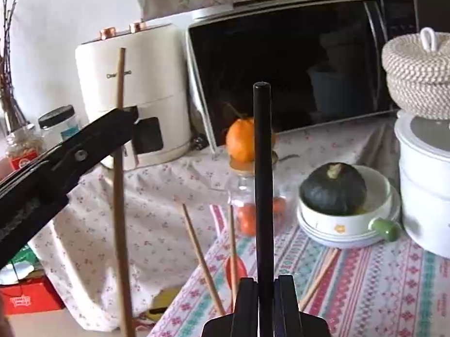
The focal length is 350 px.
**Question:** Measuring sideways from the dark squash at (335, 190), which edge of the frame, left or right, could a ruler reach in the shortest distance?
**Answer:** Right.

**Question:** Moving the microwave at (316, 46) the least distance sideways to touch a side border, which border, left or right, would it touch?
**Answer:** Right.

